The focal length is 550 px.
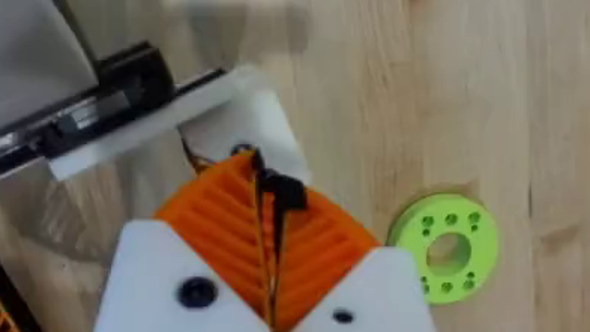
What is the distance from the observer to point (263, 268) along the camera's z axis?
0.16 meters

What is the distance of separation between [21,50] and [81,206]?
254 millimetres

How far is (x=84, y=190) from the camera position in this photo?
14.85 inches

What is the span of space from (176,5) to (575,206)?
14.27 inches

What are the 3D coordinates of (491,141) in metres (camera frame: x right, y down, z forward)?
(0.154, -0.019, 0.441)

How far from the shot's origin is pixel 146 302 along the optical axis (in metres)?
0.13

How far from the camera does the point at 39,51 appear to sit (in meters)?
0.15

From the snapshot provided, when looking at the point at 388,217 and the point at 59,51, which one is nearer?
the point at 59,51

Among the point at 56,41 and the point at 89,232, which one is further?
the point at 89,232

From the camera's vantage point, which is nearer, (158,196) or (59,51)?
(59,51)

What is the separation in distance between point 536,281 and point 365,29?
0.27m

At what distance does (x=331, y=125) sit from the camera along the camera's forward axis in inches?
16.01

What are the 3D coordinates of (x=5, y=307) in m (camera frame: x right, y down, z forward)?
(-0.116, 0.057, 0.214)

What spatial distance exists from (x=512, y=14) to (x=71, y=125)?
0.35 meters

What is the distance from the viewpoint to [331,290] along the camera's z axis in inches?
5.85

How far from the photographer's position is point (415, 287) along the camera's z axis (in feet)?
0.50

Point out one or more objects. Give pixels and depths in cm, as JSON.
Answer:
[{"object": "round bright-green holed disc", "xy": [446, 248], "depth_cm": 45.4}]

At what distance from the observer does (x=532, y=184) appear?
18.11 inches
